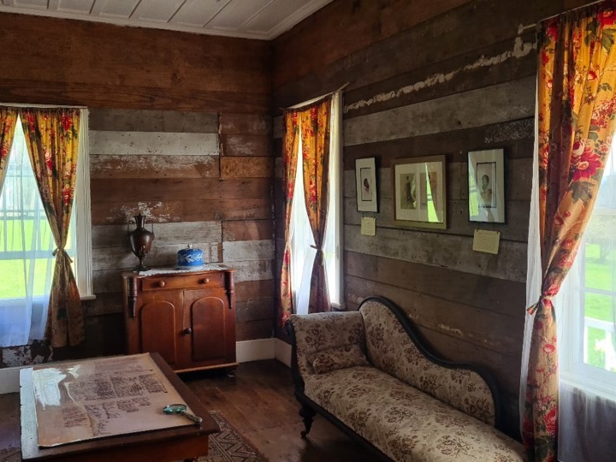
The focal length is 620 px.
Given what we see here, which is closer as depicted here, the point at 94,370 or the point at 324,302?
the point at 94,370

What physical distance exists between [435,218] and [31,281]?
3.13 metres

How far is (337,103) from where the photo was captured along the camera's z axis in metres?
4.33

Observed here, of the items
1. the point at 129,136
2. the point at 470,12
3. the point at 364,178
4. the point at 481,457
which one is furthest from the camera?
the point at 129,136

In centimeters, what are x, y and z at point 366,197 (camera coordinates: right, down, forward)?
(38, -22, 404)

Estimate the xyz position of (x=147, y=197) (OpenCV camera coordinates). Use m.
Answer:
(-1.31, -0.28, 5.11)

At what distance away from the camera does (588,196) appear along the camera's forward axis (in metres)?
2.40

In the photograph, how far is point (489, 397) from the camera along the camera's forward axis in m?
2.86

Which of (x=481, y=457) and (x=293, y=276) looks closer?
(x=481, y=457)

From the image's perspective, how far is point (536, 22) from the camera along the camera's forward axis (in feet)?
8.86

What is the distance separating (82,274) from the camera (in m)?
4.92

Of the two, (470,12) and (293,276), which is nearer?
(470,12)

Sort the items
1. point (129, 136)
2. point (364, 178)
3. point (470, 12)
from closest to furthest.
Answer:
point (470, 12)
point (364, 178)
point (129, 136)

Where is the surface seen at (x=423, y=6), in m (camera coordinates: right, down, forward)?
(0.65, -1.25, 3.44)

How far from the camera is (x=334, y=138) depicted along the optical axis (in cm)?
437

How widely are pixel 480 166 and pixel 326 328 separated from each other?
1.38m

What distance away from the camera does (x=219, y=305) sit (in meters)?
5.00

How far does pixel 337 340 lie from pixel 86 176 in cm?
246

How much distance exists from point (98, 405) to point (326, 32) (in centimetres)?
303

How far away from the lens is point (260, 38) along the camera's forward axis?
5.42m

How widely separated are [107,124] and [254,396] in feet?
7.92

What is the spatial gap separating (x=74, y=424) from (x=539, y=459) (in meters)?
1.93

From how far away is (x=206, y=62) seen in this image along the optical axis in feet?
17.3
